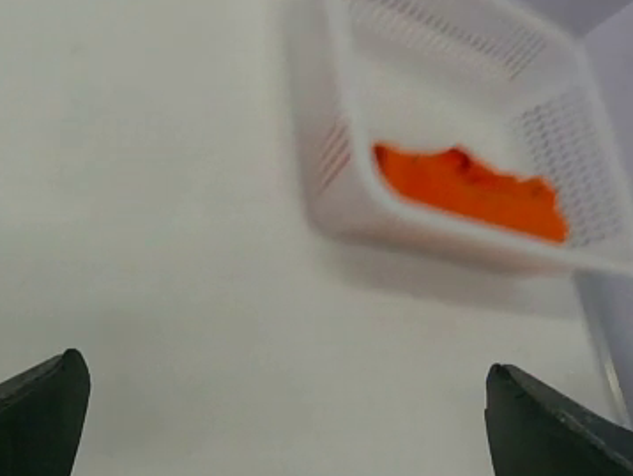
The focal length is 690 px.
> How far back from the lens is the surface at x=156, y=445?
39.1 centimetres.
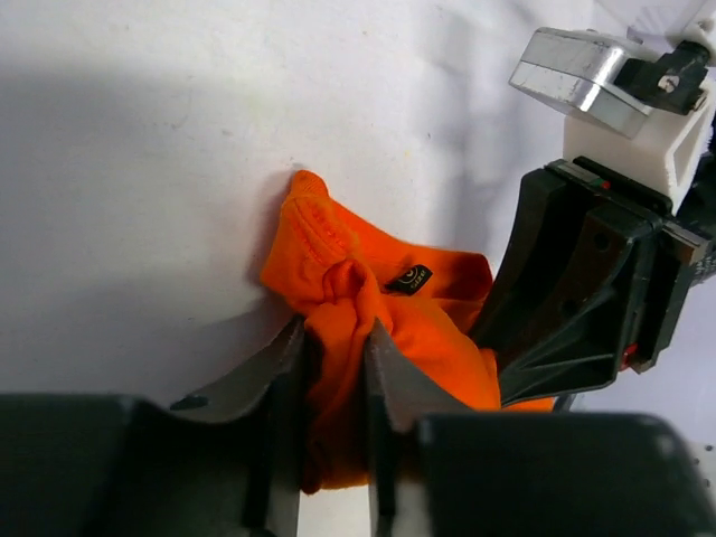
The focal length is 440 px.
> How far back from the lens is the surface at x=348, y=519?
21.8 centimetres.
